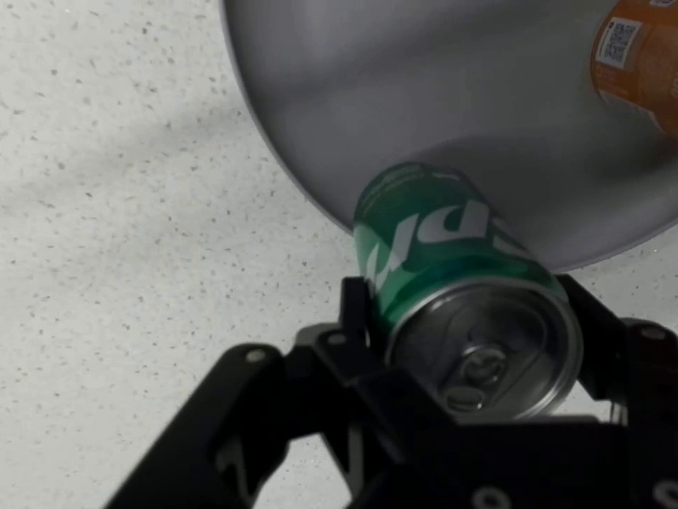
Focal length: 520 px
(1) Estimate depth: the green can near x=436, y=236. Report lengths in inches.
Solution: 5.9 inches
(2) how far apart pixel x=650, y=213 and the green can near x=436, y=236
Report lengths in inches.
Solution: 6.7 inches
(3) What's the distance from my viewpoint to pixel x=10, y=399? Report lengths in inches.
Solution: 12.0 inches
(4) how far is it pixel x=10, y=399 to pixel x=637, y=288
Report lengths in inches.
Solution: 14.5 inches
(5) Depth to pixel x=637, y=288, please. Report lengths in inches.
Solution: 11.6 inches
(6) Need the closer of pixel x=544, y=382 and pixel x=650, y=213 to the camera.
Solution: Pixel x=544, y=382
